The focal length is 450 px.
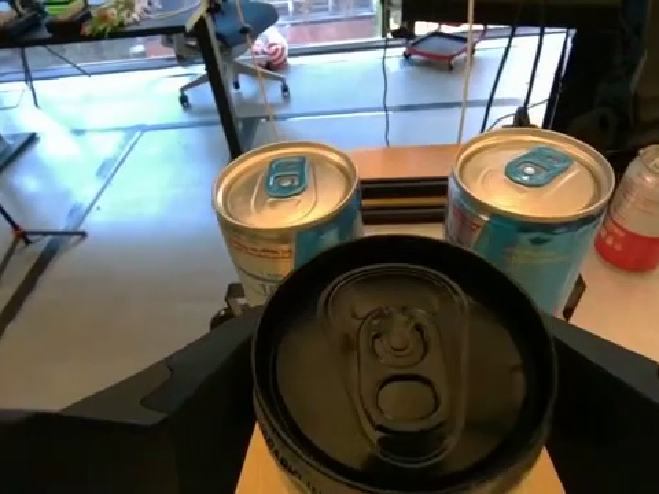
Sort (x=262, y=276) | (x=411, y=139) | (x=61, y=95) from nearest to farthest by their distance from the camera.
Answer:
(x=262, y=276) → (x=411, y=139) → (x=61, y=95)

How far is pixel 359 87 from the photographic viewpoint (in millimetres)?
2791

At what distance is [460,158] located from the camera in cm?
16.0

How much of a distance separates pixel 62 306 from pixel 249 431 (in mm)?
1854

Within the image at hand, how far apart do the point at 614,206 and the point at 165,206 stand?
1919 mm

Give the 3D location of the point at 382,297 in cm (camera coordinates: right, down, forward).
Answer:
(1.1, 1.0, 9.0)

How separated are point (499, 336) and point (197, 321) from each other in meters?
1.547

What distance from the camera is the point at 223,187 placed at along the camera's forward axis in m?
0.160

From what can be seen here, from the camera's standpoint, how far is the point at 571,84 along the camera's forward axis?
792 mm

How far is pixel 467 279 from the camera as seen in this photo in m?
0.091

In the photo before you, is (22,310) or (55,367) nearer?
(55,367)

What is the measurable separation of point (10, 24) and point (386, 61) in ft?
7.028

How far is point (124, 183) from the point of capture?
222.0 centimetres

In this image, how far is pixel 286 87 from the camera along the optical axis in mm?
2797

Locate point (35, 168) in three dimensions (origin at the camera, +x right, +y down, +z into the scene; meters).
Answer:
(-1.596, -0.427, 2.417)

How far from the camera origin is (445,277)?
0.090 meters

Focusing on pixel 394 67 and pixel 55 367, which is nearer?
pixel 55 367

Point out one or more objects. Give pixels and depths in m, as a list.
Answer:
- black-topped can [401,360]: 0.080 m
